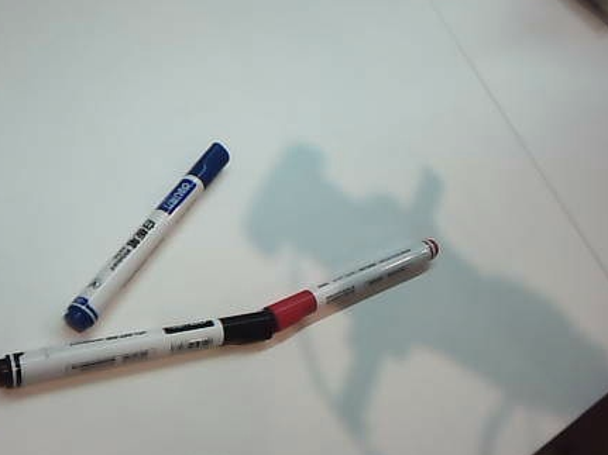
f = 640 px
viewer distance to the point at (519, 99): 0.596 m.
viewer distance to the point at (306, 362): 0.373 m.
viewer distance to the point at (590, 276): 0.529 m.
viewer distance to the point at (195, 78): 0.429 m.
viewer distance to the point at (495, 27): 0.631 m.
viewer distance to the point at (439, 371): 0.416 m.
